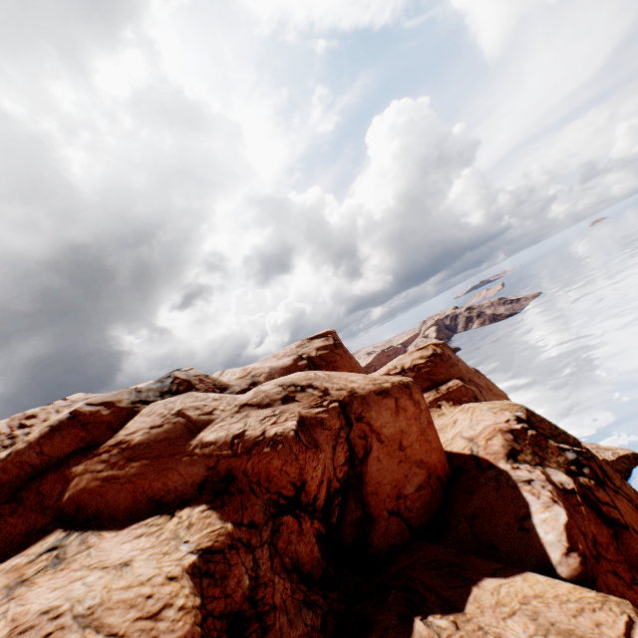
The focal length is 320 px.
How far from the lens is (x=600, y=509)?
1794cm

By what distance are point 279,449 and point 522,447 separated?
16.7 m

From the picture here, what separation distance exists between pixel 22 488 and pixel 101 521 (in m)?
5.47

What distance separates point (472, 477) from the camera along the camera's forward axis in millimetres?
21938

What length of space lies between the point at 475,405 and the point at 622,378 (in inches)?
1547

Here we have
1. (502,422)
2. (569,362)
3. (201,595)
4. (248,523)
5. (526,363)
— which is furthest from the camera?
(526,363)

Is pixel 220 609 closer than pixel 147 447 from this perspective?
Yes

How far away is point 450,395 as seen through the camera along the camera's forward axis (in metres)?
37.7

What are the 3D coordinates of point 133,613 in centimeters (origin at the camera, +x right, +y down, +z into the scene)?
(-561, 889, 962)

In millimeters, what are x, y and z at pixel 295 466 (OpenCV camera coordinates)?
(-1211, 7598, 16484)

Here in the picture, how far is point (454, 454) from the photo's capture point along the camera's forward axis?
974 inches

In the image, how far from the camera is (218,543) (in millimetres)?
13219

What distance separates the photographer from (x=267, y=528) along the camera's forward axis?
594 inches

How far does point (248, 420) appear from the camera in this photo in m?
19.3

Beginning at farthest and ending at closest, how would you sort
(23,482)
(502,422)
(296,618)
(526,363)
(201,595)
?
1. (526,363)
2. (502,422)
3. (23,482)
4. (296,618)
5. (201,595)

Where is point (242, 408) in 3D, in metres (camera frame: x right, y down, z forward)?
(-4.96, 5.80, 20.75)

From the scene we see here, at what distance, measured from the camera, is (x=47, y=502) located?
15875 millimetres

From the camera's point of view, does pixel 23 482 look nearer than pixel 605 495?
Yes

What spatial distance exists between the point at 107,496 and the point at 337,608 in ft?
39.7

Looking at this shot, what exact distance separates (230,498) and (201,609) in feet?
16.8

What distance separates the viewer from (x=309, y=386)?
2244cm

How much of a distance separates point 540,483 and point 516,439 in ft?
12.7

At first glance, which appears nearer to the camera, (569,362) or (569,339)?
(569,362)
